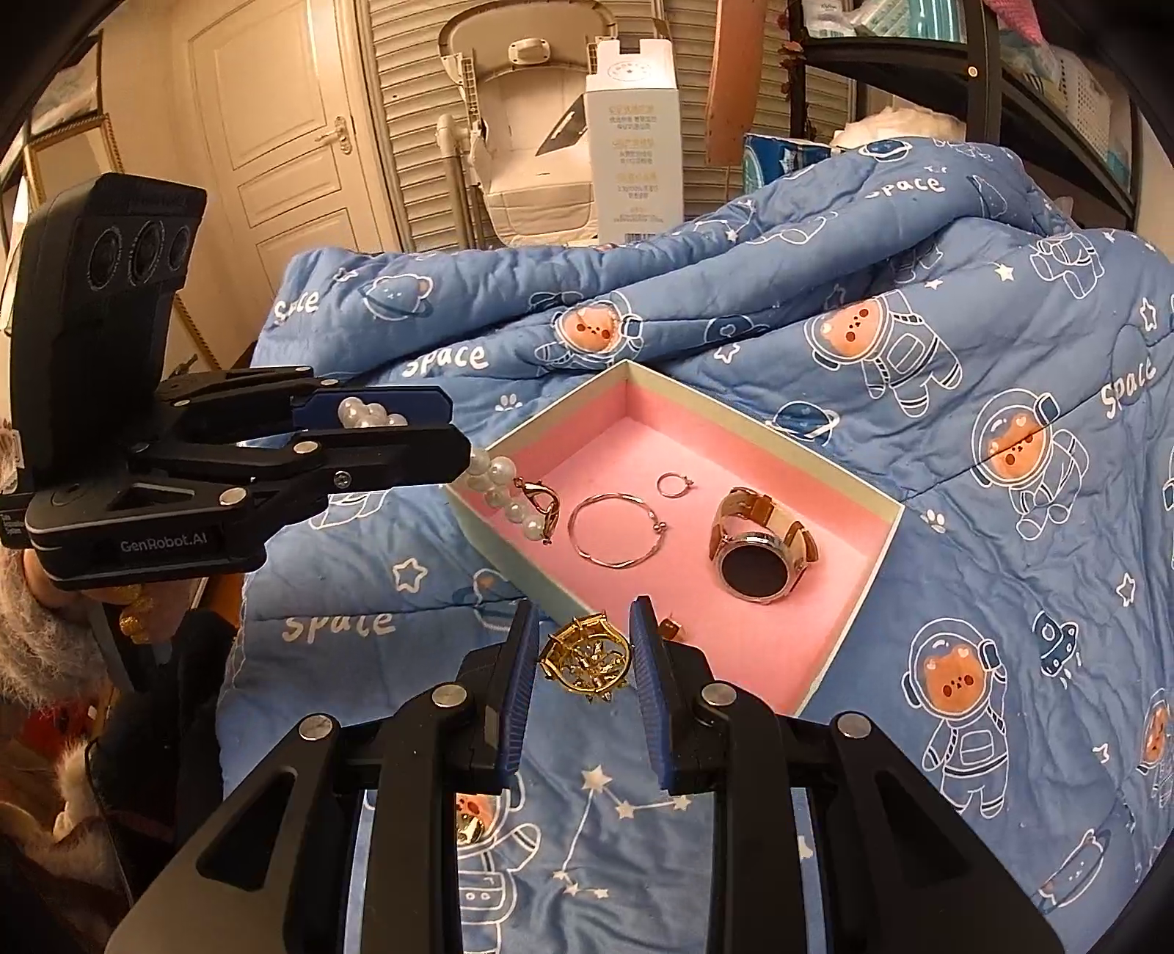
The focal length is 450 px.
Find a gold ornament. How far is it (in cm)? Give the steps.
Pixel: (588, 657)
Opposite edges: (559, 683), (621, 633)
Apparent span = √((621 − 559)² + (683 − 633)²) = 80 px
Actual span ≈ 2.1 cm
Depth = focal length × actual span / apparent span = 450 × 2.1 / 80 = 11.8 cm
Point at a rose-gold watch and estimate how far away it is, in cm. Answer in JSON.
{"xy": [760, 551], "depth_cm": 20.3}
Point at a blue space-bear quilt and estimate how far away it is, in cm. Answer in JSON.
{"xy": [954, 368], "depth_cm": 21.0}
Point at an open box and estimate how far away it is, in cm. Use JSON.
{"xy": [771, 437], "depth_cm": 24.1}
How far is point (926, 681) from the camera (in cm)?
17.2
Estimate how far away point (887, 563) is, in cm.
22.4
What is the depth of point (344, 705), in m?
0.19
